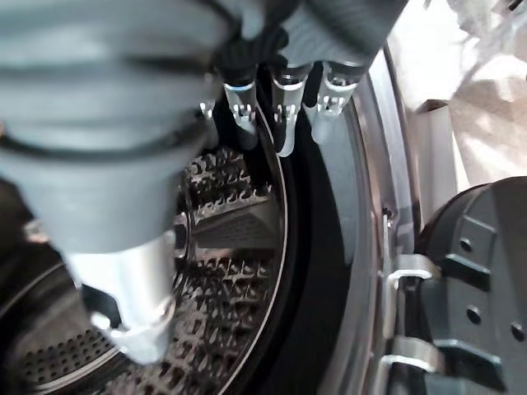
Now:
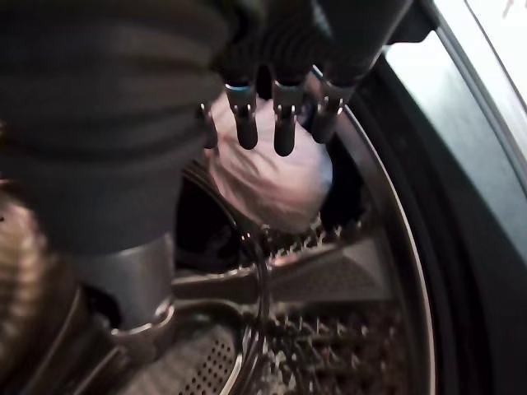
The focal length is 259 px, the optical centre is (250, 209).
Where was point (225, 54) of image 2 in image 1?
on the gripper
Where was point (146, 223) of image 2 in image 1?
on the gripper
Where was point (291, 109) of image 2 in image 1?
on the gripper
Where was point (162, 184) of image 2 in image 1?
on the gripper
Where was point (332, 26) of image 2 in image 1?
on the gripper
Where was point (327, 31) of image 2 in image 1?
on the gripper
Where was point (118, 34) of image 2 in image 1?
on the gripper
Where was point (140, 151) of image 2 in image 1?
on the gripper
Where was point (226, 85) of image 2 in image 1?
on the gripper
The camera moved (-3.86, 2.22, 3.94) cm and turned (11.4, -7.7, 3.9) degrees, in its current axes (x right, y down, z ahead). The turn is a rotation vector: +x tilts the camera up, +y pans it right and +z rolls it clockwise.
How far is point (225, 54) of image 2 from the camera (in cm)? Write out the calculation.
Same point in image 1: it moves with the camera, so can't triangulate
Depth ≈ 6.9 cm
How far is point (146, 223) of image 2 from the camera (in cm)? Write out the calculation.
Same point in image 1: it moves with the camera, so can't triangulate
Depth ≈ 6.6 cm
